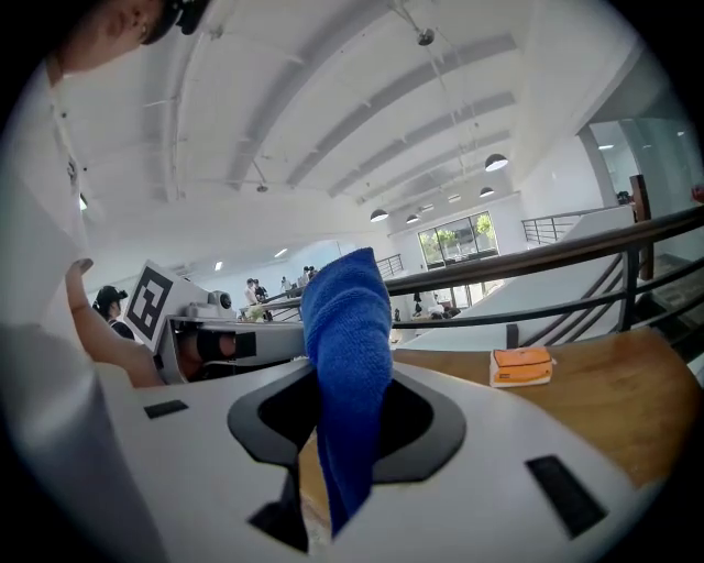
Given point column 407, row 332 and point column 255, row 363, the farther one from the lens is point column 407, row 332.
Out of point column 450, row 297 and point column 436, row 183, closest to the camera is point column 436, row 183.
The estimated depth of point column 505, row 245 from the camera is 513 cm.
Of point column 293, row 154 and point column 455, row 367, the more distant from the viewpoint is point column 293, row 154.
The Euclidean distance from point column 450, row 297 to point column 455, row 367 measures 824 cm.
